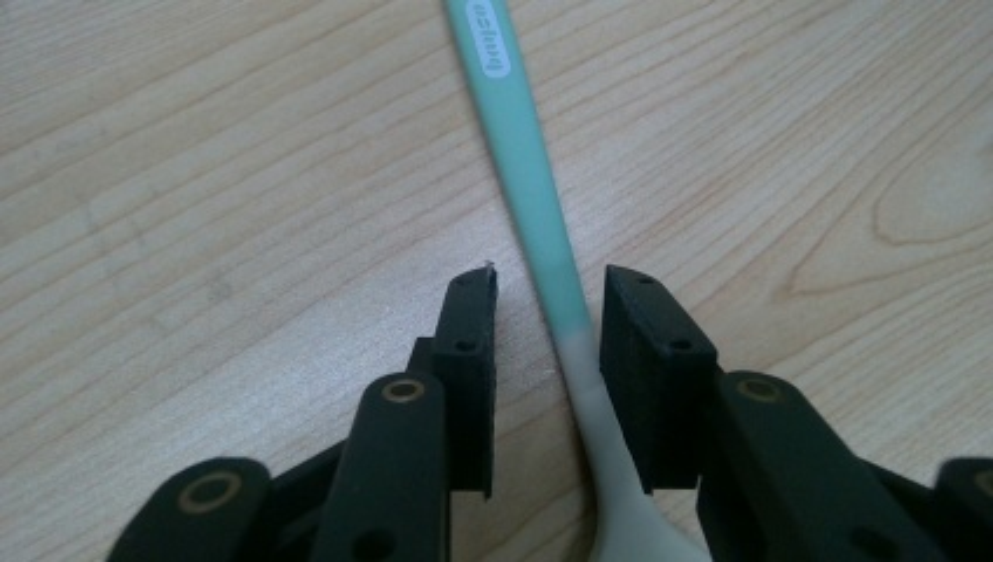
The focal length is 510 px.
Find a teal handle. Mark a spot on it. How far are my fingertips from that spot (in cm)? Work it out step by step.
Where the fingertips would meet: at (540, 315), depth: about 11.4 cm
Teal handle: at (474, 33), depth: about 12.8 cm
Ahead = object depth - fingertip depth = 12.8 - 11.4 = 1.4 cm
Right of the fingertips: about -1.5 cm
Down from the fingertips: about -7.0 cm
Distance = sqrt(ahead^2 + right^2 + down^2) = sqrt(1.4^2 + (-1.5)^2 + (-7.0)^2) = 7.3 cm
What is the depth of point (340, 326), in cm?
11.8
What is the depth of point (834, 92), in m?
0.134
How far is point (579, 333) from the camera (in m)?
0.115
